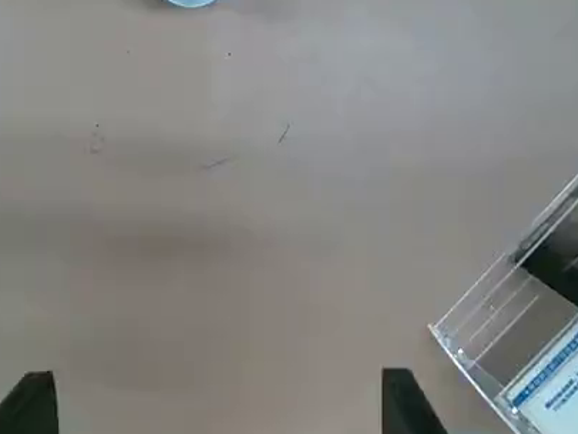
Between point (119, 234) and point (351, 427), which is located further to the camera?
point (351, 427)

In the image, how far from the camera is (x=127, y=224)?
58.3 cm

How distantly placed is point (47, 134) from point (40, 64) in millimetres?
72

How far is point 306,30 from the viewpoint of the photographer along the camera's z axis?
0.550 metres

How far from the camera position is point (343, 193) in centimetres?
58.7

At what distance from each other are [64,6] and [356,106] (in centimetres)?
31.4

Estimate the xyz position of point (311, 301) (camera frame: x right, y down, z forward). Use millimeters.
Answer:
(24, 91, 611)

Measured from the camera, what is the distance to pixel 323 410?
0.638m

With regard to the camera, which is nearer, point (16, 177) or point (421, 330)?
point (16, 177)

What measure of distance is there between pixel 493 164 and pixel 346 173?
15.4cm

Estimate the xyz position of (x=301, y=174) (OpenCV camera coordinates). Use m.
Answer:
(0.013, -0.045, 0.581)

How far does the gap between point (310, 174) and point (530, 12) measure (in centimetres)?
27.5

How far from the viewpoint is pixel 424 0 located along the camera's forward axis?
0.549 m

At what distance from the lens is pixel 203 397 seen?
0.629 metres

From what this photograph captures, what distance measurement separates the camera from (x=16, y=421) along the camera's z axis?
0.379ft

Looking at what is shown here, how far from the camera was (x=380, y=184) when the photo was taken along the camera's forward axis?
58.7 cm

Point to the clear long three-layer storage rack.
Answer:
(494, 313)
